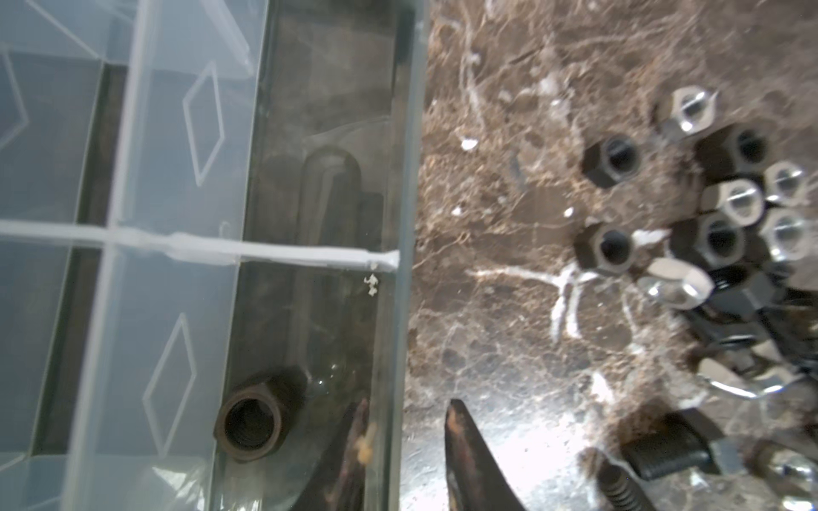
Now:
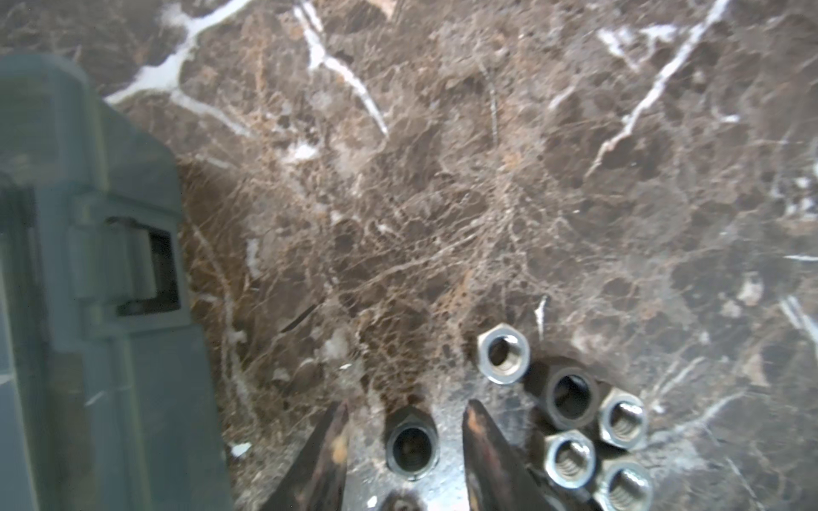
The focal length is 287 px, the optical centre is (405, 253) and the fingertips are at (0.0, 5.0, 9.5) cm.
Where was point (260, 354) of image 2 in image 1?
[489, 76]
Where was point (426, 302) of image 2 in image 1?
[622, 71]
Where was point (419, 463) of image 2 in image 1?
[626, 168]
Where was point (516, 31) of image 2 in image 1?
out of view
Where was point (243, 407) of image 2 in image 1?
[474, 113]
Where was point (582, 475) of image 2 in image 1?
[751, 216]
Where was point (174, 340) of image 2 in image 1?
out of view
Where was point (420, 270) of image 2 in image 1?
[619, 45]
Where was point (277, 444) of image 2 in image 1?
[497, 148]
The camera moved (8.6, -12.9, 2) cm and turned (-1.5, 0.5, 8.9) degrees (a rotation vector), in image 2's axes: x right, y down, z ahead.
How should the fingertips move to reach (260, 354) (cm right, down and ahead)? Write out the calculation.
In image 1: (489, 76)
Lens distortion: small
Corrected for the turn = (489, 76) rotated by (1.5, -0.5, -8.9) degrees = (458, 55)
Shift in y = 55 - 354 = -299 px
Pixels from centre = 55 - 253 = -198 px
Depth = (focal length * move down - pixels from centre * move ahead) / shift = (287 * (-12.9) - (-198) * 2) / (-299) = (-3702.3 - (-396)) / (-299) = -3306.3 / (-299) = 11.1 cm
Right of the camera ~ -5.7 cm
Down from the camera ~ 3.6 cm
From the fingertips = (right, down, depth) - fingertips = (-5.7, 3.6, 11.1) - (0.0, 5.0, 9.5) = (-5.7, -1.4, 1.6) cm
Is that point where the fingertips would close? no
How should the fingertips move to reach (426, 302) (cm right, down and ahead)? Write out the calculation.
In image 1: (622, 71)
Lens distortion: small
Corrected for the turn = (622, 71) rotated by (1.5, -0.5, -8.9) degrees = (590, 30)
Shift in y = 30 - 302 = -272 px
Pixels from centre = 30 - 253 = -223 px
Depth = (focal length * move down - pixels from centre * move ahead) / shift = (287 * (-12.9) - (-223) * 2) / (-272) = (-3702.3 - (-446)) / (-272) = -3256.3 / (-272) = 12.0 cm
Right of the camera = (x - centre x) * depth / focal length = (426 - 405) * 12.0 / 287 = 0.9 cm
Down from the camera = (y - centre y) * depth / focal length = (302 - 253) * 12.0 / 287 = 2.0 cm
From the fingertips = (right, down, depth) - fingertips = (0.9, 2.0, 12.0) - (0.0, 5.0, 9.5) = (0.9, -3.0, 2.5) cm
Is that point where the fingertips would close? no
